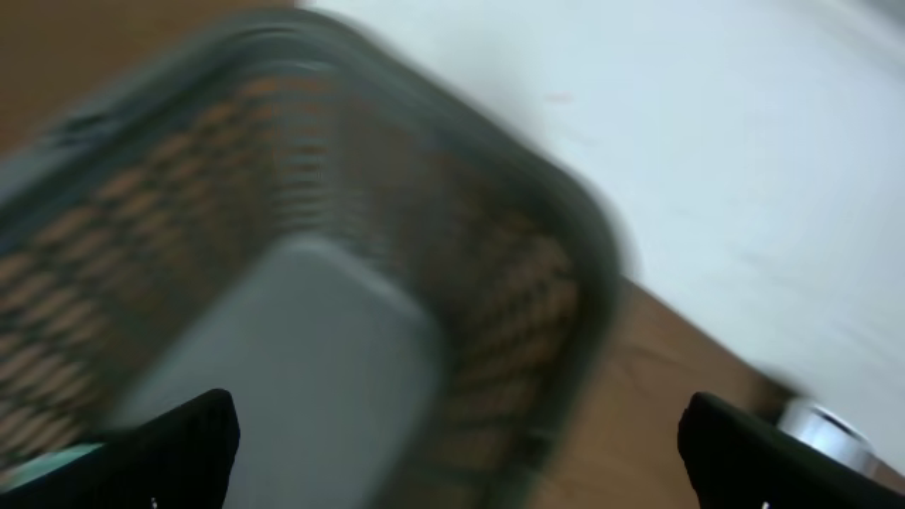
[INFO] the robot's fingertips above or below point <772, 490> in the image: above
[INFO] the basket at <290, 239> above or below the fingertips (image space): above
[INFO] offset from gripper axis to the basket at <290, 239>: 17.5 centimeters to the left, 12.7 centimeters down
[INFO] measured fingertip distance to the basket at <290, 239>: 43.0 centimeters
